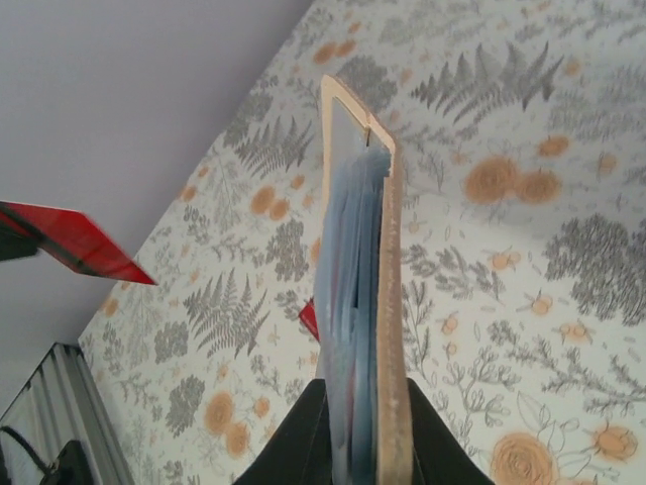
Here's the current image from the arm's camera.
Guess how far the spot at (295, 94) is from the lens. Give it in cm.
61.9
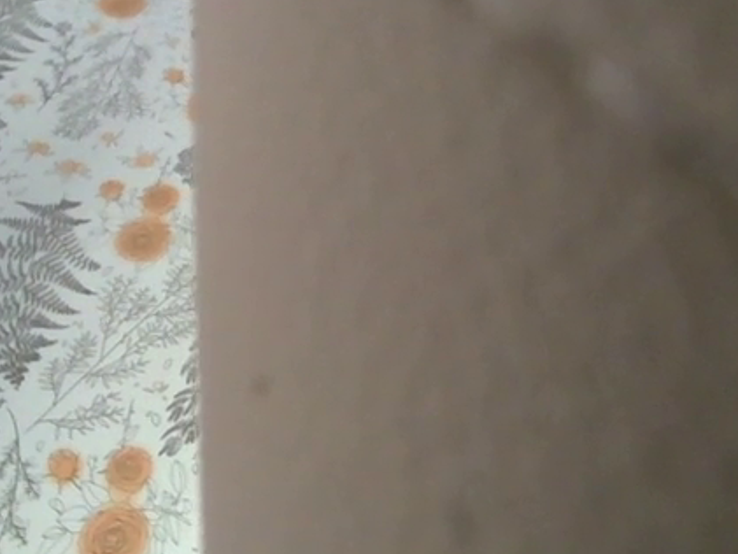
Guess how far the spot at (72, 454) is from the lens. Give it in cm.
46.4
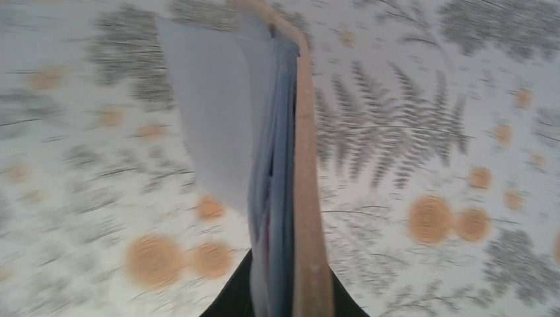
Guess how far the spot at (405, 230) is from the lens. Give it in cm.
22.8
